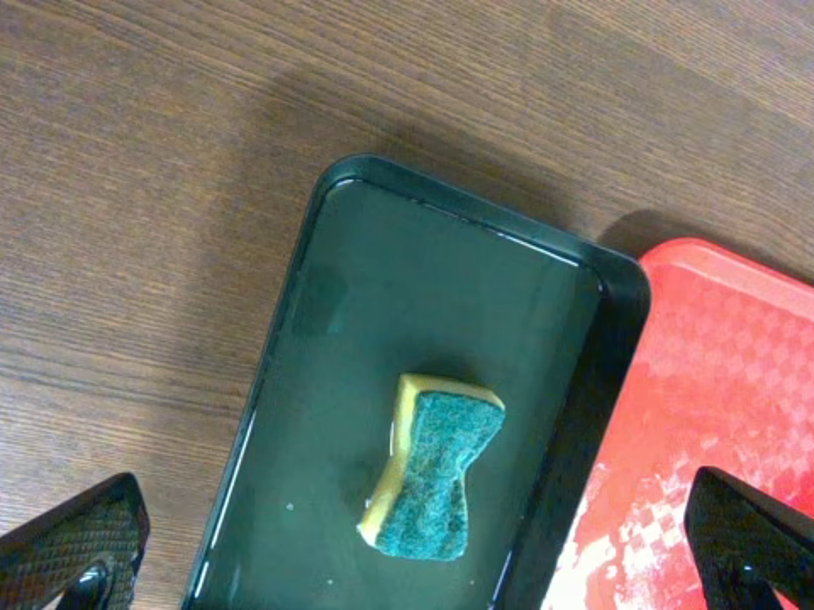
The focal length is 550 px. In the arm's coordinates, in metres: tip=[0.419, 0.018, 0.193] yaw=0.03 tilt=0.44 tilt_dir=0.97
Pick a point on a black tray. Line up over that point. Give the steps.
Black tray: pixel (334, 290)
Going straight down, the gripper lands at: (315, 331)
Offset right in the image ~ 0.011 m
Offset up in the image ~ 0.021 m
Image right, in the arm's axes = (cos(yaw), sin(yaw)) = (cos(0.03), sin(0.03)) = (1.000, 0.030)
Image up, in the arm's axes = (-sin(yaw), cos(yaw)) = (-0.030, 1.000)
Move = offset right * image right + offset up * image up = 0.011 * (1.000, 0.030) + 0.021 * (-0.030, 1.000) = (0.010, 0.021) m
Target = tip + move = (0.419, 0.018) + (0.010, 0.021) = (0.429, 0.039) m
Length of the move = sqrt(0.010**2 + 0.021**2) = 0.023 m
Lined up to begin with (within 0.02 m)? 0.023 >= 0.02, so no
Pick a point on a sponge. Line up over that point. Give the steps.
Sponge: pixel (428, 475)
Going straight down, the gripper lands at: (315, 331)
Offset right in the image ~ 0.055 m
Offset up in the image ~ -0.075 m
Image right, in the arm's axes = (cos(yaw), sin(yaw)) = (cos(0.03), sin(0.03)) = (1.000, 0.030)
Image up, in the arm's axes = (-sin(yaw), cos(yaw)) = (-0.030, 1.000)
Move = offset right * image right + offset up * image up = 0.055 * (1.000, 0.030) + (-0.075) * (-0.030, 1.000) = (0.057, -0.073) m
Target = tip + move = (0.419, 0.018) + (0.057, -0.073) = (0.476, -0.055) m
Length of the move = sqrt(0.057**2 + (-0.073)**2) = 0.093 m
Lined up to begin with (within 0.02 m)? 0.093 >= 0.02, so no
